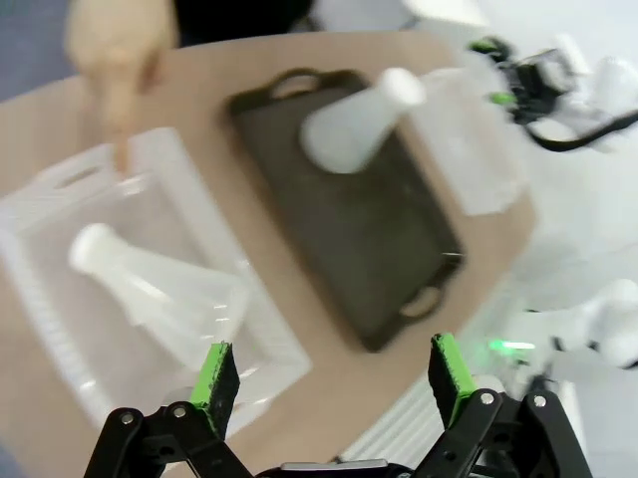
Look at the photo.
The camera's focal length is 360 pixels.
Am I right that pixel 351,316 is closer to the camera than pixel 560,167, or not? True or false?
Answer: True.
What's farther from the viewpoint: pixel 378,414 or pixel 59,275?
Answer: Pixel 378,414.
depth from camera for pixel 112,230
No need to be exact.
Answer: 0.35 m.
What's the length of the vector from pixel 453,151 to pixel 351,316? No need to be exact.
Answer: 0.42 m.
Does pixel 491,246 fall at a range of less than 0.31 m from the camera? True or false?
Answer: False.
